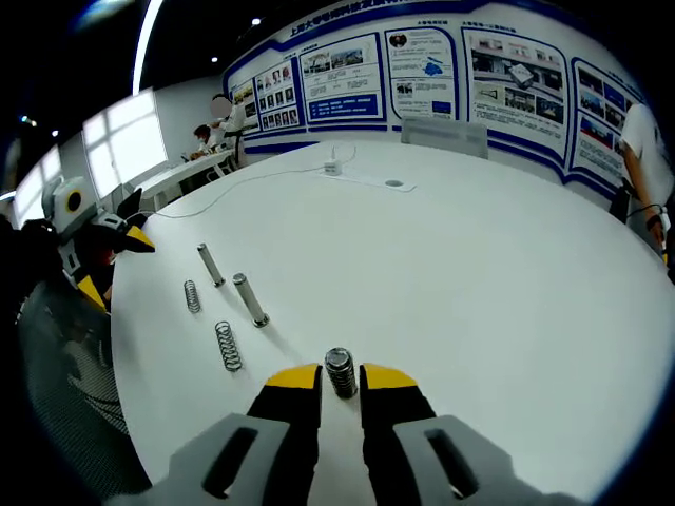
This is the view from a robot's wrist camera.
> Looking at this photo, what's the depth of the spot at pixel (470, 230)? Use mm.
293 mm.
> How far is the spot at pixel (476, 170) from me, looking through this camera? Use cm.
56.9 cm.
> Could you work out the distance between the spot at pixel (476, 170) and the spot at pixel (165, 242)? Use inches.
34.2 in.
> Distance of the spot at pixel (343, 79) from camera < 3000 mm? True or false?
True.
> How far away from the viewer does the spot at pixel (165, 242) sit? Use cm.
36.7 cm.
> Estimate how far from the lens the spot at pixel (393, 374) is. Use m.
0.087 m.
